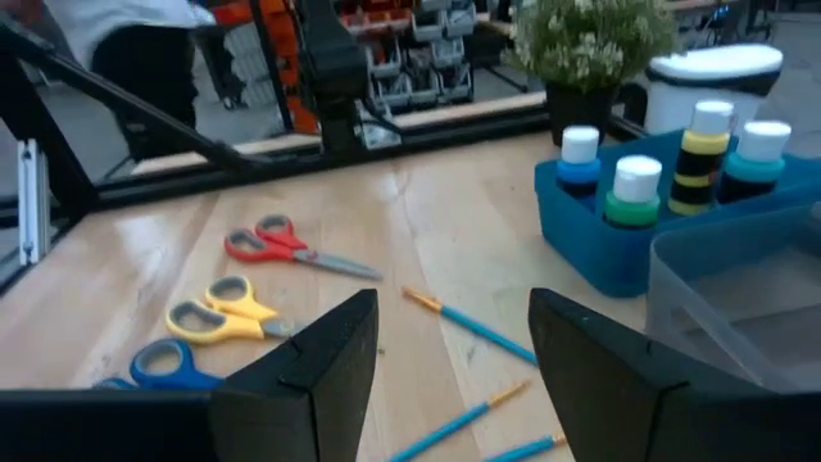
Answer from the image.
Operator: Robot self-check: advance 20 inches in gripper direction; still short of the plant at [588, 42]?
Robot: no
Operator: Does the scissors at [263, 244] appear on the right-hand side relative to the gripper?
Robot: no
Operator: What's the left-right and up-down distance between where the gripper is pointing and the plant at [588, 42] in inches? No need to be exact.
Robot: 7 inches to the right and 4 inches up to line up with the plant at [588, 42].
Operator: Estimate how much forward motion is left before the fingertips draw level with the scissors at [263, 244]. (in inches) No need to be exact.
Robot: About 12 inches.
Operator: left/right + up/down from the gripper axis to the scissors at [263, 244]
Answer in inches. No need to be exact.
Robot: In the tool frame, pointing the fingers straight at the scissors at [263, 244] calls for a shift of 6 inches to the left and 4 inches down.
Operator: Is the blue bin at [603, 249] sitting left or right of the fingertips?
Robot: Going by the photo, right.
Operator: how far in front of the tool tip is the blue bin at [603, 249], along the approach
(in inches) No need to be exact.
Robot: Approximately 7 inches.
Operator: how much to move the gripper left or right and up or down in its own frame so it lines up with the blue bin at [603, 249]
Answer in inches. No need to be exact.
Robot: The in-plane displacement from the gripper axis to the blue bin at [603, 249] amounts to 5 inches to the right and 2 inches down.
